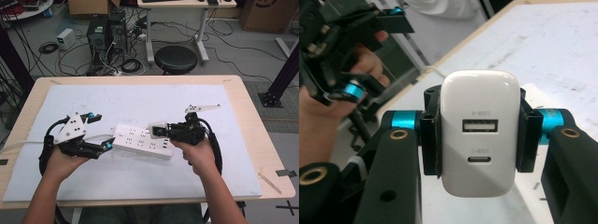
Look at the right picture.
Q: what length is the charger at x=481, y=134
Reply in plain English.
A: A ruler laid along the charger at x=481, y=134 would read about 0.057 m.
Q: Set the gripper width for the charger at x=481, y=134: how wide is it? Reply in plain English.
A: The charger at x=481, y=134 is roughly 0.032 m across.
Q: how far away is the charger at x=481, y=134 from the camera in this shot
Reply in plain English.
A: Looking through the camera, the charger at x=481, y=134 is about 0.087 m away.
